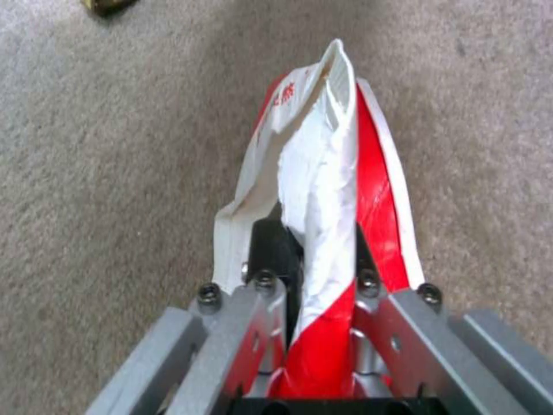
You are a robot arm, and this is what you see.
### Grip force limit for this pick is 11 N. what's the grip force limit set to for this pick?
The grip force limit is 11 N.

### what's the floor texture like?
speckled, short-pile carpet

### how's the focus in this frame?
a bit soft overall

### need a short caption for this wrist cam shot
A robot gripper holds a crumpled red and white wrapper above a carpet.

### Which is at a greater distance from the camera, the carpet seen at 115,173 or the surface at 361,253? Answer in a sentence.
The carpet seen at 115,173 is farther.

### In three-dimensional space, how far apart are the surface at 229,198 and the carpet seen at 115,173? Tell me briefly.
Close to 7.4 cm.

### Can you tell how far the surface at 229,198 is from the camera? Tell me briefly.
15.4 cm, roughly.

